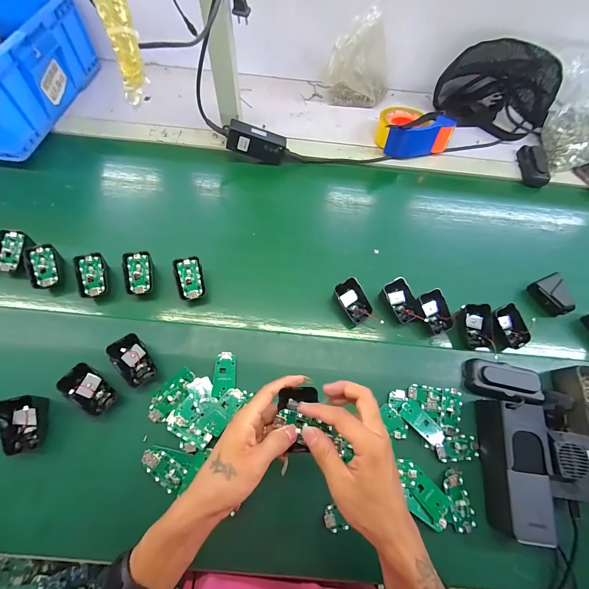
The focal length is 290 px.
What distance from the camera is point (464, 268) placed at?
0.590m

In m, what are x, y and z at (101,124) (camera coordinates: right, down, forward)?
(-0.433, -0.381, 0.655)

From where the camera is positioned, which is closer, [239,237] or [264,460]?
[264,460]

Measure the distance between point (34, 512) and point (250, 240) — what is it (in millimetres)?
568

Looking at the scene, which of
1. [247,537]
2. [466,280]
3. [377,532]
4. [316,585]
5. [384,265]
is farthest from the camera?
[384,265]

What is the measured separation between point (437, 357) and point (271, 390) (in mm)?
286

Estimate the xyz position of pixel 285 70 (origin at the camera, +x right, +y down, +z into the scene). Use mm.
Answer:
(-24, -618, 807)

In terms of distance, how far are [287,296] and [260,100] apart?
48.5cm

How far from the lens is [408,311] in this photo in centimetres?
48.1

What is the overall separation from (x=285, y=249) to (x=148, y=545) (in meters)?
0.580

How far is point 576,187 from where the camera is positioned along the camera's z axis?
2.167 feet

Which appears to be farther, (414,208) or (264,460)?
(414,208)

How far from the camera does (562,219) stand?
0.610 metres

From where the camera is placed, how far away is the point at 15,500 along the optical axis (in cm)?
35.8

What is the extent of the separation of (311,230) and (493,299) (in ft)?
1.324

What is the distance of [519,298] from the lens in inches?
20.88

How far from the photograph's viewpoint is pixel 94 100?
684 millimetres

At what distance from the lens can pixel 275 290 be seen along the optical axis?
29.03 inches

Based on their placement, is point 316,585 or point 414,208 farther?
point 414,208

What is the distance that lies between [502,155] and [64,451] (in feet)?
3.255

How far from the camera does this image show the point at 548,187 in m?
0.701

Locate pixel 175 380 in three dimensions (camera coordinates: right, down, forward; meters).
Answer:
(-0.170, 0.123, 0.417)

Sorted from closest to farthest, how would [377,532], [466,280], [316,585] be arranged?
[377,532]
[316,585]
[466,280]
